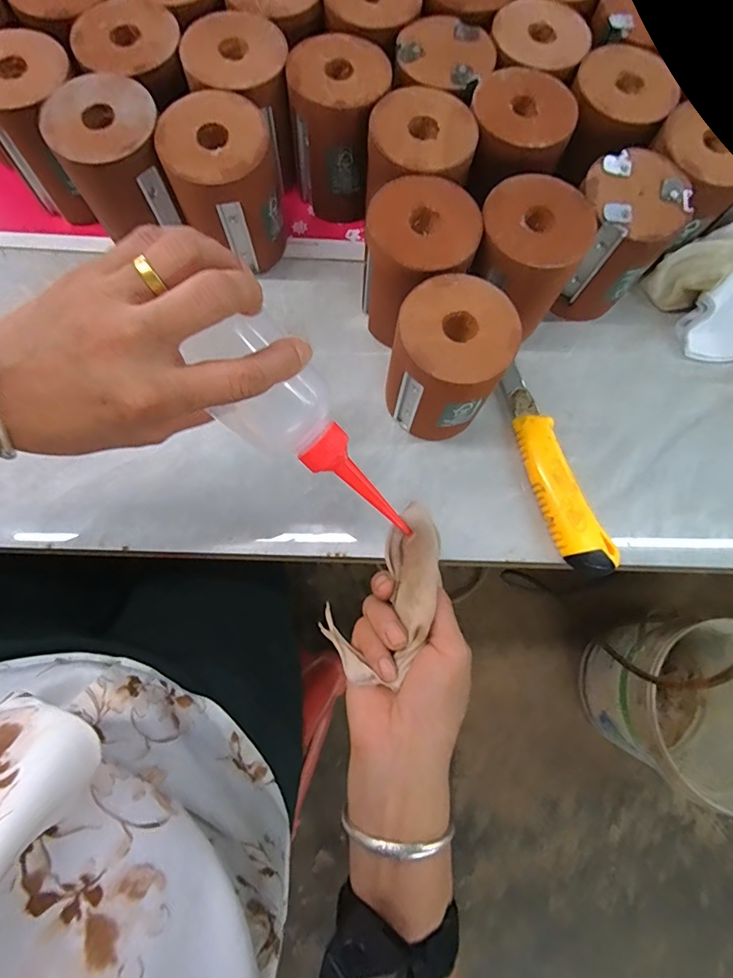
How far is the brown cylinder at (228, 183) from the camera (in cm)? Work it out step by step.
Edge pixels: (190, 93), (267, 271)
Real span across the line of sight ~ 15.7 cm
Span in the image = sqrt((267 - 190)**2 + (271 - 93)**2) = 194 px
Focal length ~ 460 px
Depth = focal length * real span / span in the image = 460 * 15.7 / 194 = 37.2 cm
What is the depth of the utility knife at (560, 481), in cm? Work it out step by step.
Edge pixels: (505, 373), (608, 575)
Real span across the line of sight ~ 18.1 cm
Span in the image = sqrt((608 - 505)**2 + (575 - 373)**2) = 227 px
Depth = focal length * real span / span in the image = 460 * 18.1 / 227 = 36.7 cm
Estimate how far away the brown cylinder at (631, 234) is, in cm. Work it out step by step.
Edge pixels: (638, 147), (597, 318)
Real span across the line of sight ~ 14.3 cm
Span in the image = sqrt((638 - 597)**2 + (318 - 147)**2) = 176 px
Depth = focal length * real span / span in the image = 460 * 14.3 / 176 = 37.4 cm
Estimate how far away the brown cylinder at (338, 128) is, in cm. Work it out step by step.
Edge pixels: (339, 33), (339, 223)
Real span across the line of sight ~ 16.2 cm
Span in the image = 223 - 33 = 190 px
Depth = focal length * real span / span in the image = 460 * 16.2 / 190 = 39.2 cm
